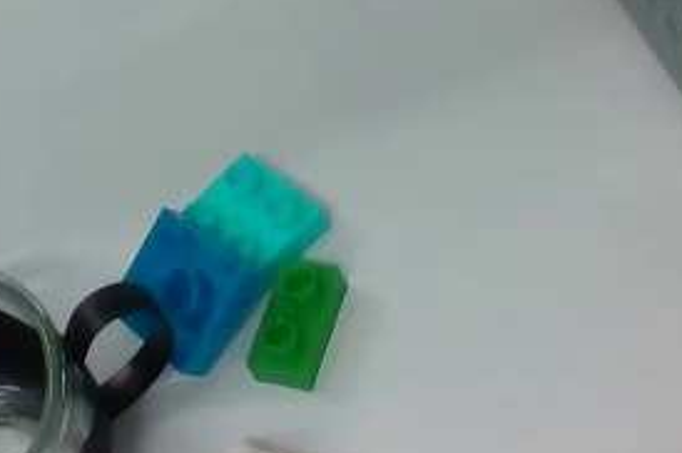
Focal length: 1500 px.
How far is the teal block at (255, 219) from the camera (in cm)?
40.0
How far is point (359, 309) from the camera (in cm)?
38.2
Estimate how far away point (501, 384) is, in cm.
35.8
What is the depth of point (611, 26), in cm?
40.9
